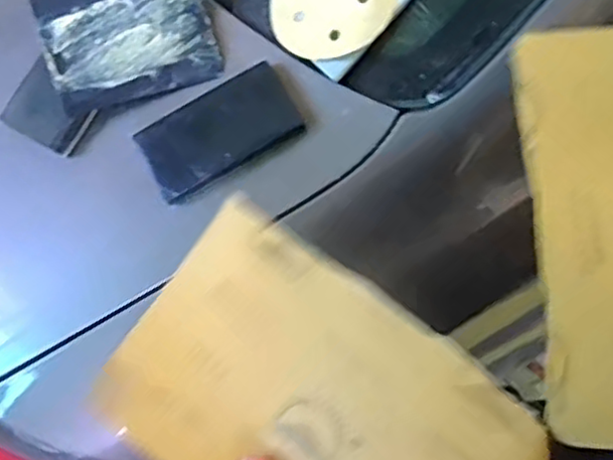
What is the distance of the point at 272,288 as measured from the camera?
40.1 cm

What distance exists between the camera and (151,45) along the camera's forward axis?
62.7cm

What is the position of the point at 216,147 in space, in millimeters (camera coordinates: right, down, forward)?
(-79, -73, 603)

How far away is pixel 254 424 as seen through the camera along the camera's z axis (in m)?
0.387

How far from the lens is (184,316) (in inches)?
15.55

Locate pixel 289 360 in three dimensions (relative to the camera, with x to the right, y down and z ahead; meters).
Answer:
(-0.010, 0.075, 0.395)

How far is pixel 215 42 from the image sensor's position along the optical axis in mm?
633

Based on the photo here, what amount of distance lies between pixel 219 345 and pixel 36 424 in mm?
336

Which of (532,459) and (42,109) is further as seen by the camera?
(42,109)

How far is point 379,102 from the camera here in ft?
1.999

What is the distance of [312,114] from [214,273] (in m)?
0.254

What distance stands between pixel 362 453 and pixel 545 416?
0.329 feet

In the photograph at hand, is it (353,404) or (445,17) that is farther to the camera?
(445,17)

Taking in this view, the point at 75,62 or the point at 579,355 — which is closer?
the point at 579,355

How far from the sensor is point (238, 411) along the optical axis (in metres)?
0.387

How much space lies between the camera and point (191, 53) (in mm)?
629

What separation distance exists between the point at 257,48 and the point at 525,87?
12.37 inches

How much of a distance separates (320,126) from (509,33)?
0.609 feet

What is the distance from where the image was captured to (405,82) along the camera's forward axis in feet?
2.014

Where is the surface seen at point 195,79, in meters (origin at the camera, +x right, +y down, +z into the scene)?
(-0.103, -0.141, 0.634)
